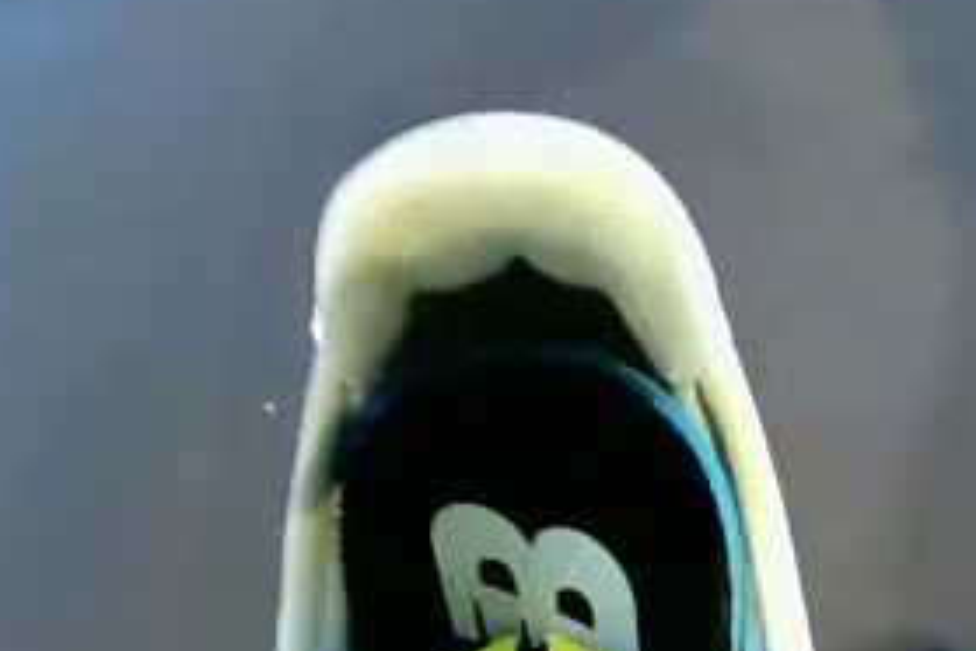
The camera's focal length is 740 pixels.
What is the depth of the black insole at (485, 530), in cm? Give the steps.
Physical size ~ 5.4 cm
Edges: (341, 530), (722, 530)
Size in the image = 722 - 341 = 381 px
Distance = focal length * physical size / size in the image = 740 * 5.4 / 381 = 10.5 cm
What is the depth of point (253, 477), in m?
0.18
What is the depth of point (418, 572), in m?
0.11
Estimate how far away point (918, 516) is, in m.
0.18
